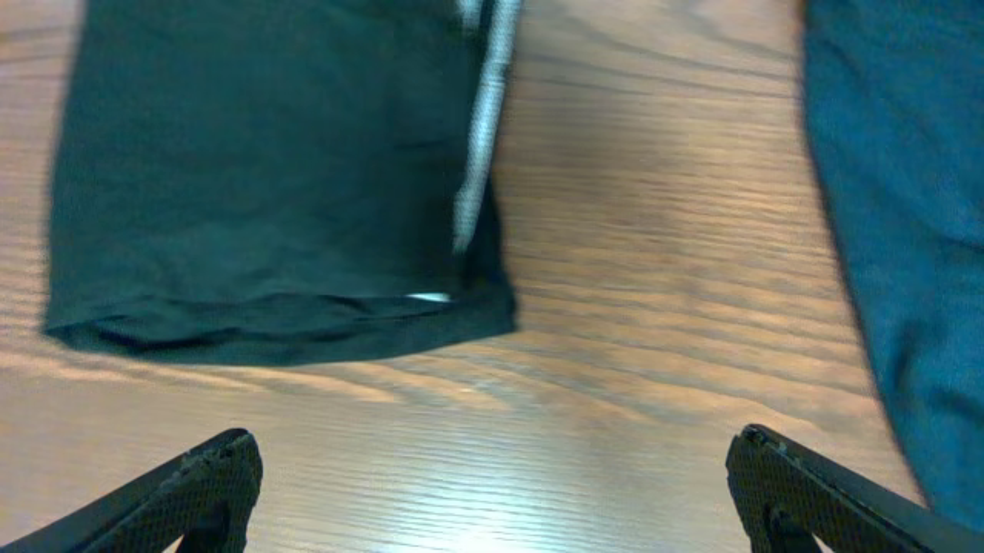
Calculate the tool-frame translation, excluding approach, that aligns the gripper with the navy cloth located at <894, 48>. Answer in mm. To line the gripper up with the navy cloth located at <894, 48> in its own frame, it should move 238 mm right and 65 mm up.
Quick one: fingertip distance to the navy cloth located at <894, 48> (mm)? Measured from the fingertips, the navy cloth located at <894, 48> is 356 mm away.
